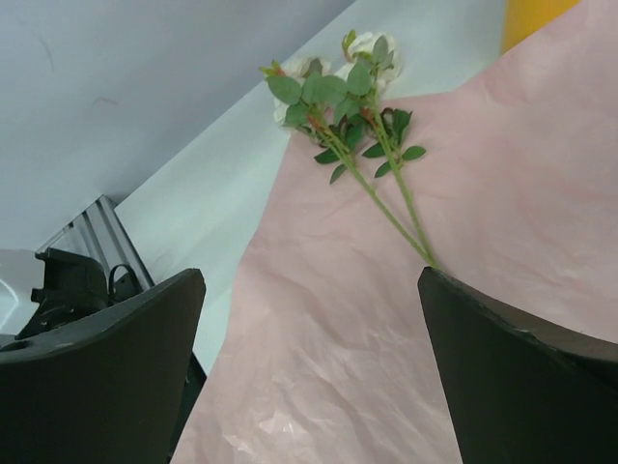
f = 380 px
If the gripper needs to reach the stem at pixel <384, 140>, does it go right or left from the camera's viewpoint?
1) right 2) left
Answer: 1)
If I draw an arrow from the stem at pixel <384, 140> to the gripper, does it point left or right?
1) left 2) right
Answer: 1)
